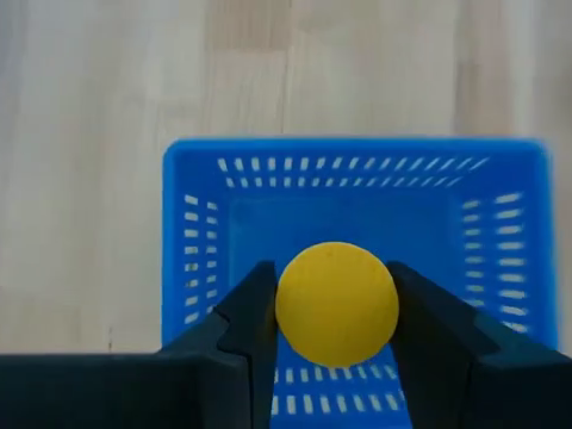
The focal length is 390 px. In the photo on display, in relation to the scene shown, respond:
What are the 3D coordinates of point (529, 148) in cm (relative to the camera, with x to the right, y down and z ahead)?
(11.8, -3.2, 18.2)

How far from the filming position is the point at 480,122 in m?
0.262

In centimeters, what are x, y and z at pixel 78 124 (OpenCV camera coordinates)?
(-12.3, -5.3, 23.1)

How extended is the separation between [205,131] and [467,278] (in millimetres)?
182

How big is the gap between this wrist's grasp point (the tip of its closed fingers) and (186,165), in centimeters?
10.3

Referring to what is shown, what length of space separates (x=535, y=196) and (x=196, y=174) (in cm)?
16.7

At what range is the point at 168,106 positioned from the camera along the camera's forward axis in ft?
0.783

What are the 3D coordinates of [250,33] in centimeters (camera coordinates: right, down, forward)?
(-2.3, -11.7, 25.1)

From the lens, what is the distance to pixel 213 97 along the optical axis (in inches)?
9.55

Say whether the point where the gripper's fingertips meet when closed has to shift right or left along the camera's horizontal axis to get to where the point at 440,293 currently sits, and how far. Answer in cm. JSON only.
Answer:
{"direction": "right", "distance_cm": 2.1}

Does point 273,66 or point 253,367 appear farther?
point 273,66

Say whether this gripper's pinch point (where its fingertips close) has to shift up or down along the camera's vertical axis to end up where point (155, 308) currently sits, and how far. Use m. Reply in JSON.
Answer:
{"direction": "down", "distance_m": 0.034}

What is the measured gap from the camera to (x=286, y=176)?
8.17 inches

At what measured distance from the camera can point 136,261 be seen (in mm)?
224

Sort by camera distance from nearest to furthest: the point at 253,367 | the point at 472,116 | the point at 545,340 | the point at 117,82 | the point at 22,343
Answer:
1. the point at 253,367
2. the point at 545,340
3. the point at 22,343
4. the point at 117,82
5. the point at 472,116

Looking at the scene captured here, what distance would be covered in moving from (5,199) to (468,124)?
0.958 ft

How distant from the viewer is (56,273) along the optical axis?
21.9 centimetres

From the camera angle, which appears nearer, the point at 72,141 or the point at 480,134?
the point at 72,141

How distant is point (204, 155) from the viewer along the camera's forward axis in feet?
0.590

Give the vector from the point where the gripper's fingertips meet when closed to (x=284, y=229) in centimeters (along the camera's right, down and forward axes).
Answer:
(-1.4, -1.1, 12.0)

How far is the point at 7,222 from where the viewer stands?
0.719 ft

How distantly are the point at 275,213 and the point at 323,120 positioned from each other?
0.229ft

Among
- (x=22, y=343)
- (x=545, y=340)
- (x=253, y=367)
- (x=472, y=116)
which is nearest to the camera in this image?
(x=253, y=367)

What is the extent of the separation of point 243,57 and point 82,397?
24.3cm

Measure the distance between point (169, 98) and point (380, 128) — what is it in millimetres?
135

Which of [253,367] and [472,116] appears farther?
[472,116]

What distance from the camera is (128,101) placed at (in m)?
0.236
